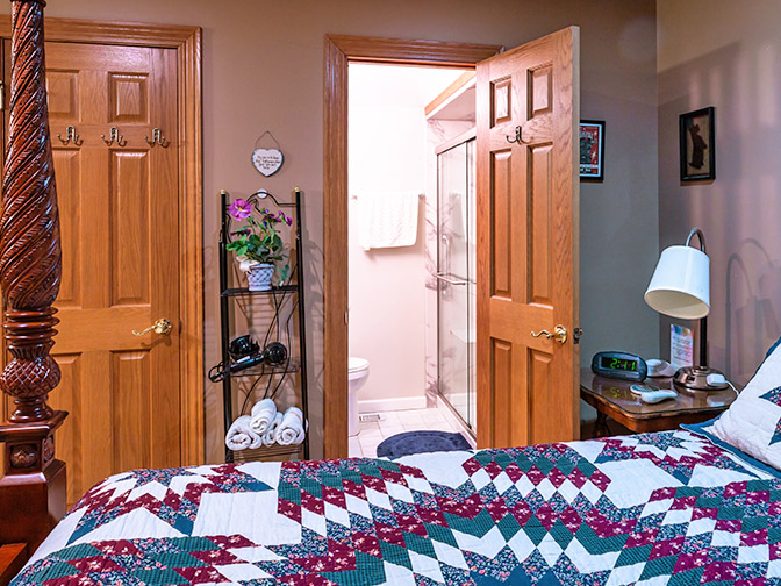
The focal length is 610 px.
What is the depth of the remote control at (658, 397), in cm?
231.8
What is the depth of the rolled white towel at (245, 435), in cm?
262.3
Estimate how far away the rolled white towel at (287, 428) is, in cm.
266.0
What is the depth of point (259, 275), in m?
2.682
